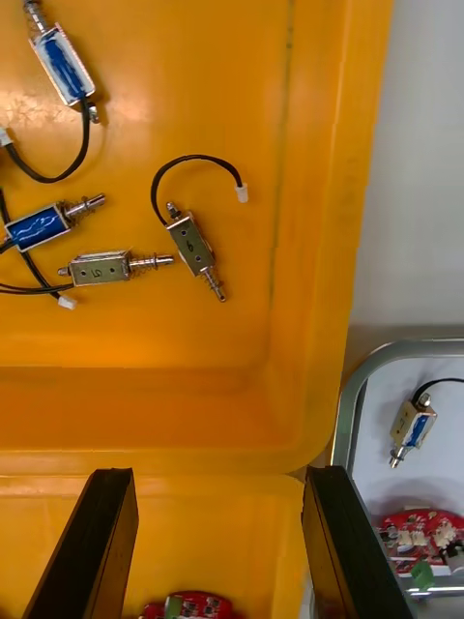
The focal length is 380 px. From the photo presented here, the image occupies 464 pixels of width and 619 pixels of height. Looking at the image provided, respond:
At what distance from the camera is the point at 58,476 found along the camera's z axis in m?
0.18

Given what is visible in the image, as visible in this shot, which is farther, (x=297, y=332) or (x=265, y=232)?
(x=265, y=232)

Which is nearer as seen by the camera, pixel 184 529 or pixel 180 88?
pixel 180 88

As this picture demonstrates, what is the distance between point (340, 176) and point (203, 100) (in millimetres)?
88

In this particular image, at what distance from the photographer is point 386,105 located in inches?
7.52

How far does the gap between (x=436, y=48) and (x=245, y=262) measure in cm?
14.0

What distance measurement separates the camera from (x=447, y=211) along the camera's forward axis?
21.0 centimetres

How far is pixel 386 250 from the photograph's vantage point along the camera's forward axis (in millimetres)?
216

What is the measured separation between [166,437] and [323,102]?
159 millimetres

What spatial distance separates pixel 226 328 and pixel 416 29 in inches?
7.02

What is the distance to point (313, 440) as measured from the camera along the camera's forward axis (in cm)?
17.4

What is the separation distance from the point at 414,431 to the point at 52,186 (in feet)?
0.85

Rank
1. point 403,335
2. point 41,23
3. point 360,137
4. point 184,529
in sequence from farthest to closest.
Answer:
point 184,529 → point 403,335 → point 41,23 → point 360,137

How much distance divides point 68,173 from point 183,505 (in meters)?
0.23

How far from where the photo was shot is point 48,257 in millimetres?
207

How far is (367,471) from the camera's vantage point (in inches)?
10.52

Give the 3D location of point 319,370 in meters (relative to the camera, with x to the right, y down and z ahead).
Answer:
(0.041, 0.030, 0.162)

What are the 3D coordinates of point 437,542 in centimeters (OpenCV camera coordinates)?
(15.6, 17.6, 27.3)

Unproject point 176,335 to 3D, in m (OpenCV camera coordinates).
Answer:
(-0.028, 0.021, 0.226)

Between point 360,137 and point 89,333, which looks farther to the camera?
point 89,333

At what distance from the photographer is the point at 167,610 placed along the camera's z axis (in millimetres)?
296

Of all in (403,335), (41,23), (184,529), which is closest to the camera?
(41,23)

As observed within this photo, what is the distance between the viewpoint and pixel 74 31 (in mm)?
172
